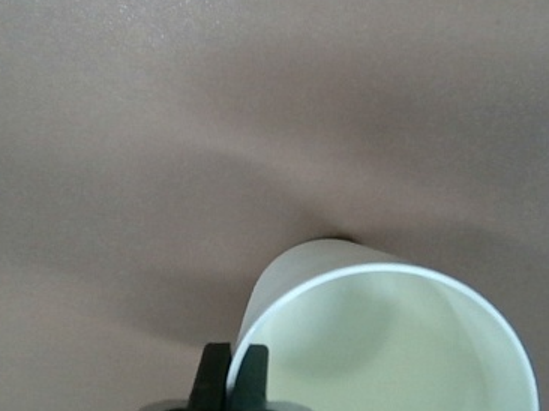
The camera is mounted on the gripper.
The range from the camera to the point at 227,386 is 142 millimetres.
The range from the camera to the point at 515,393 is 157 millimetres.
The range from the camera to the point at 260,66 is 201 millimetres.
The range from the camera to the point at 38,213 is 218 millimetres.
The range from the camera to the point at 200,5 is 196 millimetres.
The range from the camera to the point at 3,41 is 201 millimetres.
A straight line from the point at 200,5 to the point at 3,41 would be 71 millimetres long.
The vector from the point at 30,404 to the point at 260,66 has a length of 165 millimetres.
